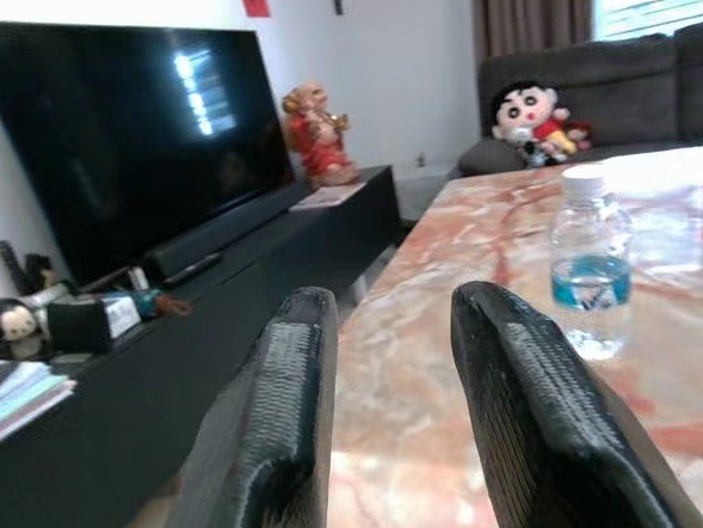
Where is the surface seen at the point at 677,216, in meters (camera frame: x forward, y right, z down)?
(0.550, 0.376, -0.054)

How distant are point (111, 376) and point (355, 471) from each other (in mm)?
763

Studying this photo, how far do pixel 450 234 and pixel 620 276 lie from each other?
353 mm

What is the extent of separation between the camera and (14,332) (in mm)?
1048

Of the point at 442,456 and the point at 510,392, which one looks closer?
the point at 510,392

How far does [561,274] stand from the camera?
337 mm

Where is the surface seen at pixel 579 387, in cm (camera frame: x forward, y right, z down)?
(6.1, 2.9, 1.6)

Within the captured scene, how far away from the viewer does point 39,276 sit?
45.94 inches

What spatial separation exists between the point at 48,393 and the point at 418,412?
71.3 cm

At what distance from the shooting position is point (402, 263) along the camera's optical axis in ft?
1.997

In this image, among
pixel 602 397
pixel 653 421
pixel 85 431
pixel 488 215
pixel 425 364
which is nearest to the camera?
pixel 602 397

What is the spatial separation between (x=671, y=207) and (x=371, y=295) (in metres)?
0.383

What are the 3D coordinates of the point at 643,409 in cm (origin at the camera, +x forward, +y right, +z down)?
(29.4, 18.1, 9.0)

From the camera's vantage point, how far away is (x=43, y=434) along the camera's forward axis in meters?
0.810

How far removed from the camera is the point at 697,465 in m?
0.250

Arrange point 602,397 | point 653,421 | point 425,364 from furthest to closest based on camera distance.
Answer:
point 425,364 > point 653,421 > point 602,397

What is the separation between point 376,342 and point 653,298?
0.240 metres

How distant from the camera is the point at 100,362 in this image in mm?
900

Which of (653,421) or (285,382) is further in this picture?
(653,421)

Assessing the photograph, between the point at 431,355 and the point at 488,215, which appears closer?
the point at 431,355

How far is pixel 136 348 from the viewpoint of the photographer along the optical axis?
959 mm

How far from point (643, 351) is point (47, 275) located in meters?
1.262

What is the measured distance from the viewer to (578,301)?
0.332m
